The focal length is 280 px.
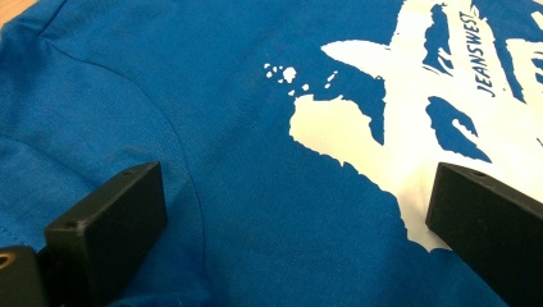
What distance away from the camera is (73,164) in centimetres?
9.5

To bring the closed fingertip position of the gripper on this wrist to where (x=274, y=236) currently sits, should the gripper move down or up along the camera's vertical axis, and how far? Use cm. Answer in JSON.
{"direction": "down", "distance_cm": 2.0}

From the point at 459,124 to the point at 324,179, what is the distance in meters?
0.062

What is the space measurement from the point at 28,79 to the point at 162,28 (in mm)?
62

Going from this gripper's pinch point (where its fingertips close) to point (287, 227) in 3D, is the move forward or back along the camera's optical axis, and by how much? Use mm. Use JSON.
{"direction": "back", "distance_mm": 20}

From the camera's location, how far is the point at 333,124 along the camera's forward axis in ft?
0.372

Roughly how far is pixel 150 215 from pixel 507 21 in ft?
0.619

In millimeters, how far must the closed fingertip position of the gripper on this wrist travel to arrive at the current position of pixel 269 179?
16

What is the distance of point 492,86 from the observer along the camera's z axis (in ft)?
0.402

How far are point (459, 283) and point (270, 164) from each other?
0.071 meters

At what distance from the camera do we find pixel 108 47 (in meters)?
0.131

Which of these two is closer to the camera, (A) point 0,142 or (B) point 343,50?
(A) point 0,142

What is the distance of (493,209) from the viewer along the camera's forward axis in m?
0.064

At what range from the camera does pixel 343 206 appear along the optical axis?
0.319 ft

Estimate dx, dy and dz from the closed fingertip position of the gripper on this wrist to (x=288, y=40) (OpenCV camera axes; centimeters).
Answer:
(-0.1, -6.3, 2.2)

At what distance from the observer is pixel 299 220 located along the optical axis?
0.311ft

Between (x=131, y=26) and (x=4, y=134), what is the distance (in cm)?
7.3

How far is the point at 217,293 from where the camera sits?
86 mm

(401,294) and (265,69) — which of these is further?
(265,69)

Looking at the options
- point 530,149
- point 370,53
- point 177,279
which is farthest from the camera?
point 370,53

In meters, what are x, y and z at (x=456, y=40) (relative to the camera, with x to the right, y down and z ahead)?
(0.092, -0.056, 0.136)

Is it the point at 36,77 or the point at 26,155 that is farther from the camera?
the point at 36,77

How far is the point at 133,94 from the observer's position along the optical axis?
0.120m

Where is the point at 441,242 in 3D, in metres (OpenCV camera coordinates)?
(0.056, 0.030, 0.092)

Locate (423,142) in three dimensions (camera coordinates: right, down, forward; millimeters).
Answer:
(60, -4, 110)

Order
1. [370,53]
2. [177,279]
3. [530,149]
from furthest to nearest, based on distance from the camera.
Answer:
[370,53]
[530,149]
[177,279]

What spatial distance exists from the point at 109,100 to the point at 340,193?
0.335 ft
